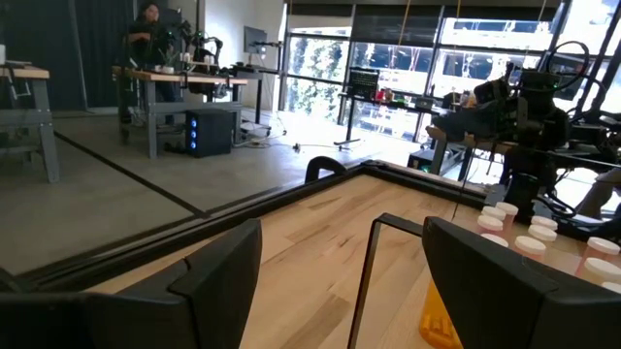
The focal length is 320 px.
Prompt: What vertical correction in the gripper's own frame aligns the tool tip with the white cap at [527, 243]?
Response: Down: 0.121 m

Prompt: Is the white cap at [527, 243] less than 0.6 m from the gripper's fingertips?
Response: Yep

